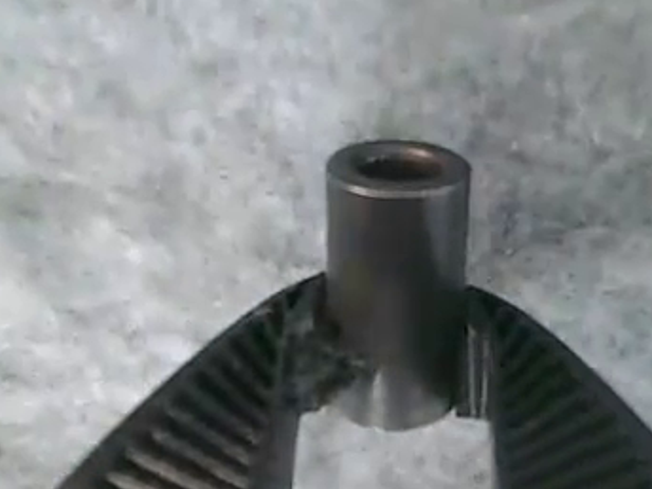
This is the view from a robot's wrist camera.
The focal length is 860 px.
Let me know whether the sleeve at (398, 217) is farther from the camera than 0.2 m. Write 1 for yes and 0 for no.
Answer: 0
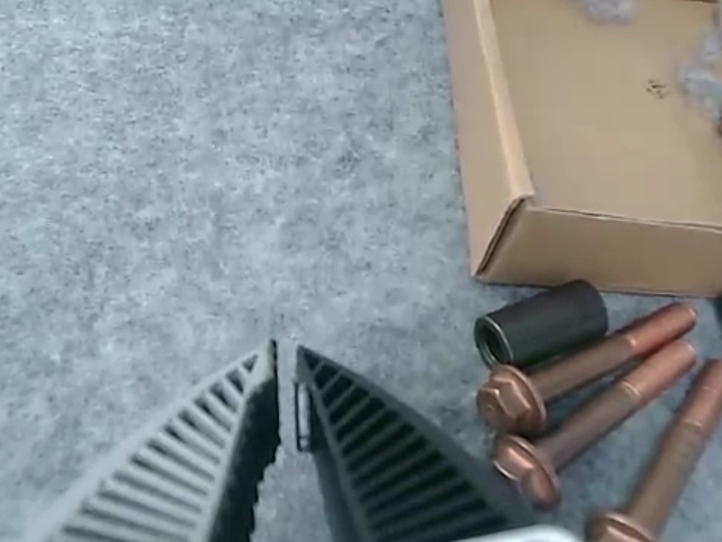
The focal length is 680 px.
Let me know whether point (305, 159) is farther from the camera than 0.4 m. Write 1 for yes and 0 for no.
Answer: 0
